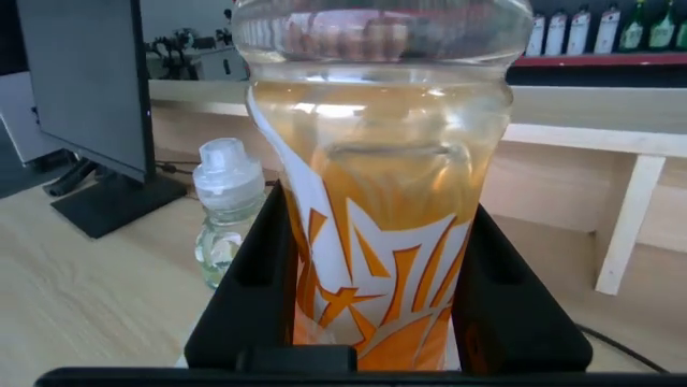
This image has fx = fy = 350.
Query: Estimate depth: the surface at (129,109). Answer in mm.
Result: 434 millimeters
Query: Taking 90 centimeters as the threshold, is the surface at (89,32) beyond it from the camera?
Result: No
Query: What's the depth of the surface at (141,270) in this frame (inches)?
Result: 16.4 inches
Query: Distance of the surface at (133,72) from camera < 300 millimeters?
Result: No
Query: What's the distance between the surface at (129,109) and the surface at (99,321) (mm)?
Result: 249 millimeters
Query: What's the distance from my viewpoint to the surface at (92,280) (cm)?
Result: 41.1 centimeters
